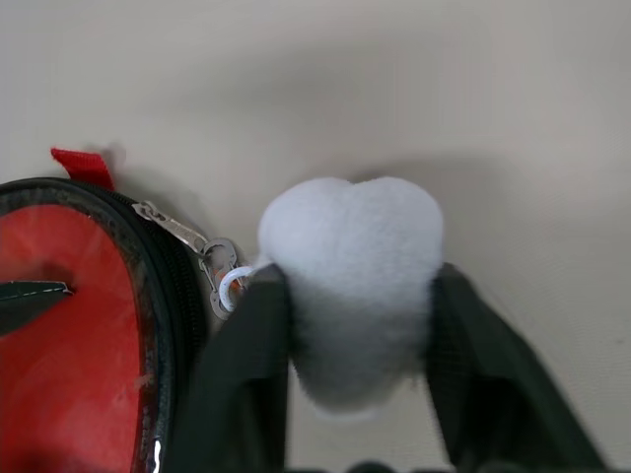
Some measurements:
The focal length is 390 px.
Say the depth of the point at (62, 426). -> approx. 6 inches
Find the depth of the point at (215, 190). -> approx. 6 inches
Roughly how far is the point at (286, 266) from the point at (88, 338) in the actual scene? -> approx. 5 inches
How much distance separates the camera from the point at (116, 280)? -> approx. 6 inches
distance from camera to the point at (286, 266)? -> approx. 3 inches
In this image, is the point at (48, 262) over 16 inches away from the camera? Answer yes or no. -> no
